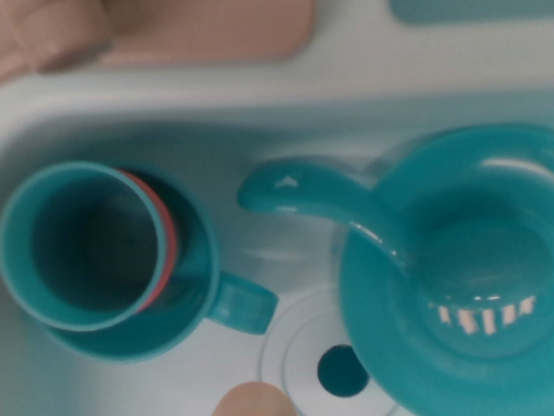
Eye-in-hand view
<question>What distance separates pixel column 304, row 124 from pixel column 73, row 26, in centimetres? Just the number.</question>
<answer>9.4</answer>
<question>How much distance lies between pixel column 108, row 377 and pixel column 446, row 95, point to point, in centimetres? Just the number.</question>
<answer>14.6</answer>
<question>depth of pixel column 73, row 26
Report lengths in centimetres. Just the number.</question>
<answer>14.1</answer>
<question>Between pixel column 38, row 315 and pixel column 449, row 274, what's the distance, in centimetres? Just the number.</question>
<answer>11.8</answer>
<question>Say the depth of pixel column 360, row 102. Report lengths in centimetres. Just the number.</question>
<answer>19.5</answer>
<question>Find the distance between pixel column 108, row 377 and the camera. Report lengths in centimetres. Just the number.</question>
<answer>25.1</answer>
